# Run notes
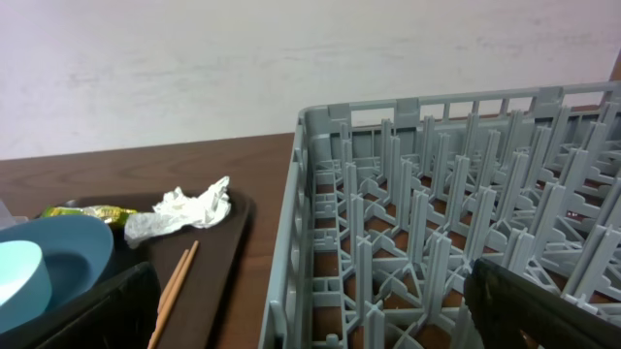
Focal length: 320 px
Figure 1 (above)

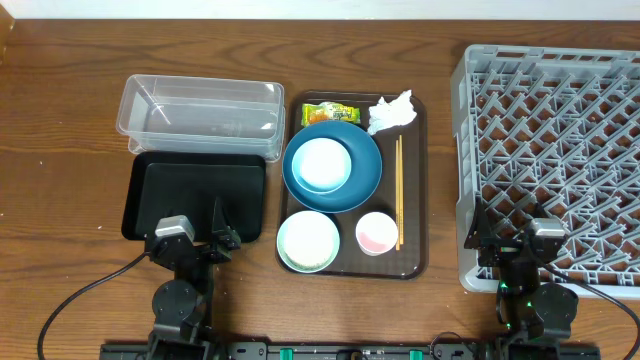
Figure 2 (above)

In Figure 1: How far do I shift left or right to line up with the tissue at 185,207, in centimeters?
15.2 to the left

